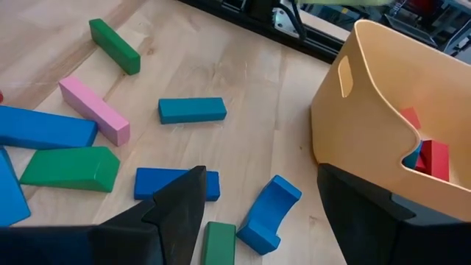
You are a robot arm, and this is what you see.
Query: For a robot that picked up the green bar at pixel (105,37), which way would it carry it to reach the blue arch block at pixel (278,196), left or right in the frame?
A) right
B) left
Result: A
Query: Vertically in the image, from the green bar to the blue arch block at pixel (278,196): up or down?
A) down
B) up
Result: A
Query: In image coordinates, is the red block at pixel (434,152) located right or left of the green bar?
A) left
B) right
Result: B
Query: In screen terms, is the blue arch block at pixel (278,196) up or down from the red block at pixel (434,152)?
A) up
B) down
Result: B
